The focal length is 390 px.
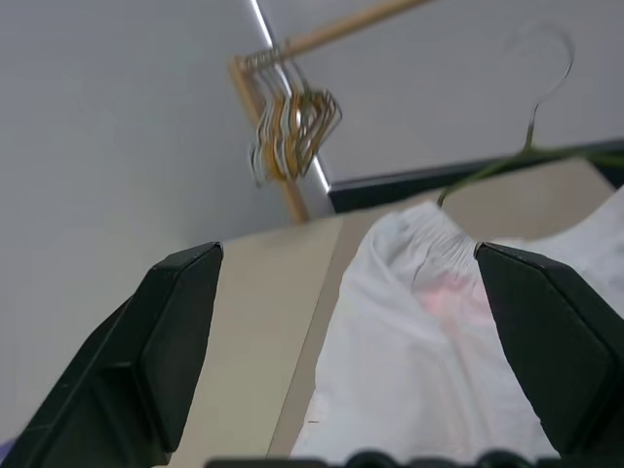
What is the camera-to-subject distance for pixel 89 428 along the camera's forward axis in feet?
0.19

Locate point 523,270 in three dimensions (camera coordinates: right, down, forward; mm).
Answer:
(47, 7, 84)

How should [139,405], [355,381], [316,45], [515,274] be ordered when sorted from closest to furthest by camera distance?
[139,405]
[515,274]
[355,381]
[316,45]

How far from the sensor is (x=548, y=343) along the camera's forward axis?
7.4cm

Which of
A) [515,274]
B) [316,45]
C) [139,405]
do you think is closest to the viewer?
[139,405]

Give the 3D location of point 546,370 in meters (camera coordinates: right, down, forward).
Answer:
(0.047, 0.026, 0.075)

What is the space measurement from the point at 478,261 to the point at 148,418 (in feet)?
0.29

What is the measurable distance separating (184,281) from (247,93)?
2.150ft

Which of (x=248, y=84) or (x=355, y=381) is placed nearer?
(x=355, y=381)

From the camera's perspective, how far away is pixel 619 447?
0.202ft

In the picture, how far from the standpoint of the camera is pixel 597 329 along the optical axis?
6.3 cm

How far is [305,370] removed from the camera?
1.348ft

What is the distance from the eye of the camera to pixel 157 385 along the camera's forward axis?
0.06 metres

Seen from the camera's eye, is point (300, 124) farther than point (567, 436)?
Yes

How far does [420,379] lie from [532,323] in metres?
0.27

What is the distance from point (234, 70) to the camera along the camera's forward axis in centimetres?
66.3

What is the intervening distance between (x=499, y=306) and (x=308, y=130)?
0.64m

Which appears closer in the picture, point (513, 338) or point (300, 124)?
point (513, 338)

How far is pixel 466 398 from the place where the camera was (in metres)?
0.30

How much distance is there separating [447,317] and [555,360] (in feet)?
0.96

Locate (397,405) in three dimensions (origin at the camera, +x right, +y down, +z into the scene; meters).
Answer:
(0.074, 0.139, 0.320)

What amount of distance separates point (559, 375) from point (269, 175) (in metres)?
0.56

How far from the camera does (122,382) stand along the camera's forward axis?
0.06 metres
